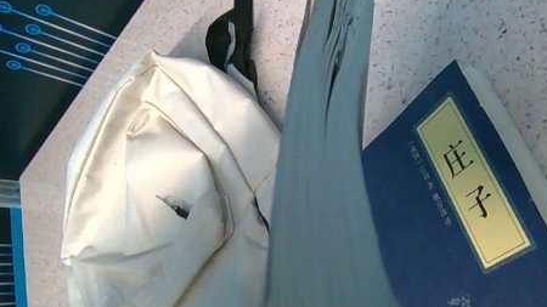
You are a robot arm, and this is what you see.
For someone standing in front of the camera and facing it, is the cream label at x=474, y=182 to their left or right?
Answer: left
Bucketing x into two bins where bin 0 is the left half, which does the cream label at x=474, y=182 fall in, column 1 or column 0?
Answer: column 1
